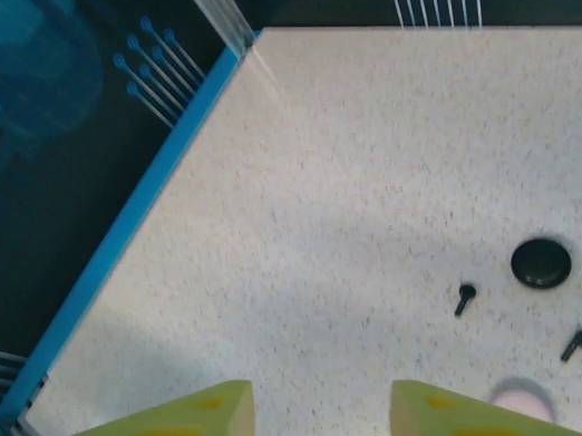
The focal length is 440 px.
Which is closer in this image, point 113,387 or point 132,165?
point 113,387

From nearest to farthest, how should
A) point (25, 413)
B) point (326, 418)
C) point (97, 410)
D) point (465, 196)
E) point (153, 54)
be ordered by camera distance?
1. point (326, 418)
2. point (465, 196)
3. point (97, 410)
4. point (25, 413)
5. point (153, 54)

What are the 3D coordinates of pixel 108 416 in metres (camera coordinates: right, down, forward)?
(-0.221, 0.242, 0.528)

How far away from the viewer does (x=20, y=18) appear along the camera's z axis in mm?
569

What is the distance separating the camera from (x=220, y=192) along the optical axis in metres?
0.629

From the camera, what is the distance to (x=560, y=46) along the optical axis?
49.2cm

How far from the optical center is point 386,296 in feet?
1.451

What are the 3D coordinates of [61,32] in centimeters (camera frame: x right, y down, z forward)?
(-30.6, -24.7, 60.9)

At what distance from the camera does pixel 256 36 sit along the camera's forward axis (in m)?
0.804

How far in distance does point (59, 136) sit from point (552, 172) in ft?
2.058

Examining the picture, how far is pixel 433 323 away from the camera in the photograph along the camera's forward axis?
1.336 ft

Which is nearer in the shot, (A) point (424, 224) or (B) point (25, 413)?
(A) point (424, 224)

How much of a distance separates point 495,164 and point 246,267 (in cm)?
31.0

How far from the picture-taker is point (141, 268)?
629mm

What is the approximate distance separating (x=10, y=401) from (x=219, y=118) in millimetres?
522

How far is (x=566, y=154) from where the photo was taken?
0.427 m

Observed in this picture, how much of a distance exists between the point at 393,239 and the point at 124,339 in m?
0.373

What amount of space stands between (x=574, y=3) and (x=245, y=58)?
485mm

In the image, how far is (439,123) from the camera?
1.693ft

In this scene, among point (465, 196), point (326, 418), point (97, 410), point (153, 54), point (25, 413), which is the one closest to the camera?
point (326, 418)

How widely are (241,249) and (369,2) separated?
0.390m

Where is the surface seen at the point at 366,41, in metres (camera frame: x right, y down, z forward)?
(0.111, -0.257, 0.644)

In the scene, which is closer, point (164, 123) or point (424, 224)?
point (424, 224)
